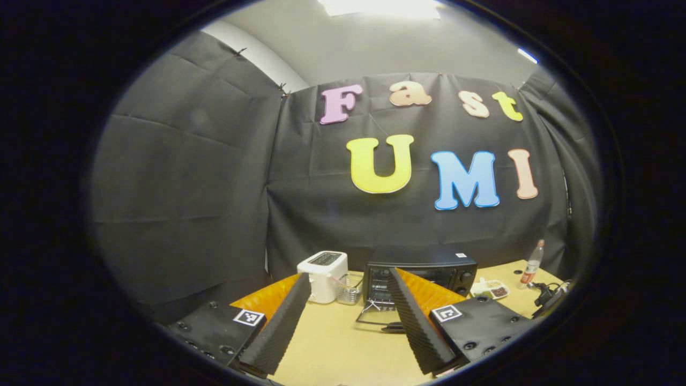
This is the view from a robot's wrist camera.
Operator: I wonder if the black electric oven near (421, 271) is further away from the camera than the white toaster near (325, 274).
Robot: Nope.
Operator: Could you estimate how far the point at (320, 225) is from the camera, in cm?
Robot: 89.8 centimetres.
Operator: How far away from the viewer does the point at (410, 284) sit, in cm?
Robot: 10.7 centimetres.
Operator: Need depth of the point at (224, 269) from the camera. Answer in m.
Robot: 0.596 metres.
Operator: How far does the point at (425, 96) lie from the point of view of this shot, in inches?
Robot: 31.9 inches.
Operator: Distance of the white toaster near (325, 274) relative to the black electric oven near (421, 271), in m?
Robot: 0.302 metres.
